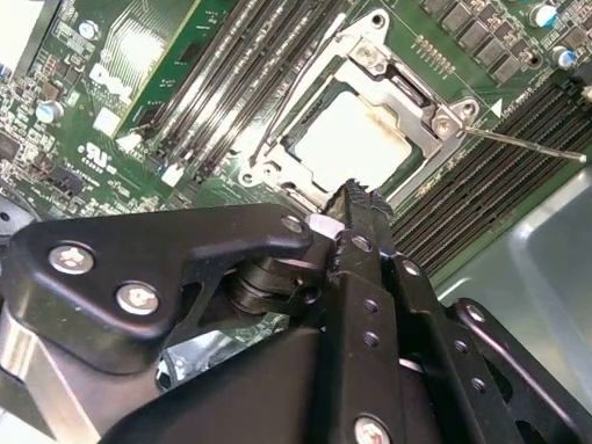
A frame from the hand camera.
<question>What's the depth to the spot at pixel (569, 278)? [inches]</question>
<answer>7.3 in</answer>
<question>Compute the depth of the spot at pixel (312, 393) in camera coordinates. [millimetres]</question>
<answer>71 mm</answer>
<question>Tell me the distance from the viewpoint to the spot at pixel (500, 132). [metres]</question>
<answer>0.207 m</answer>
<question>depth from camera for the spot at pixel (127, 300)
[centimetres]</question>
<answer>6.9 cm</answer>
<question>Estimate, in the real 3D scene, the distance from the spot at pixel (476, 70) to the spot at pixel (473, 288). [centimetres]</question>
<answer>10.6 cm</answer>
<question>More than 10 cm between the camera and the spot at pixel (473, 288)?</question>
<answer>Yes</answer>
